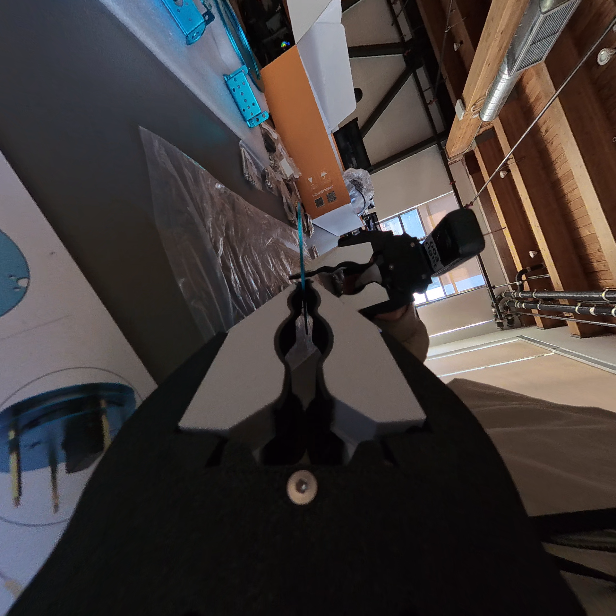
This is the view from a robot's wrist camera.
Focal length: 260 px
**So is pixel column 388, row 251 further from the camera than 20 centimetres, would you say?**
Yep.

